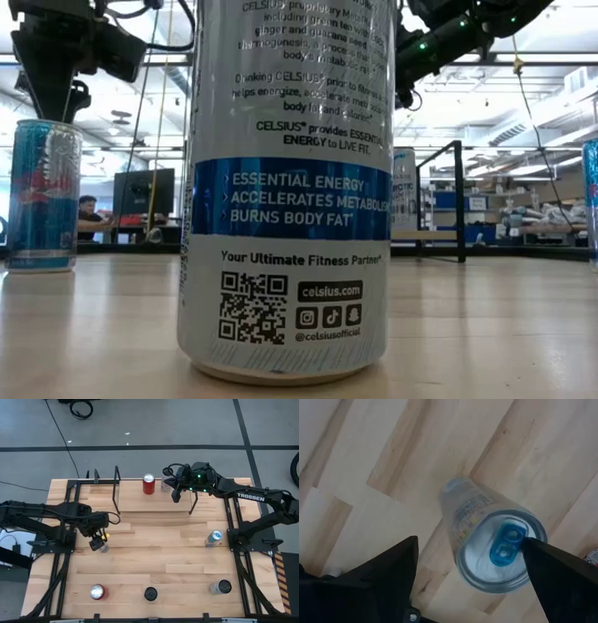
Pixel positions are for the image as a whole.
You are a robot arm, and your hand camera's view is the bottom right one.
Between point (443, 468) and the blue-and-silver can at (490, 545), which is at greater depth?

The farther one is point (443, 468).

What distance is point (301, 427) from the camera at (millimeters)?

Somewhere near 203 millimeters.

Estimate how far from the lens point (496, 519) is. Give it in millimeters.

105 millimeters from the camera.

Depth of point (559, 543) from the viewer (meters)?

0.266 meters.

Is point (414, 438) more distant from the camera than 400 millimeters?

No.

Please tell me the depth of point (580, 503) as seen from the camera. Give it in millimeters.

About 252 millimeters from the camera.

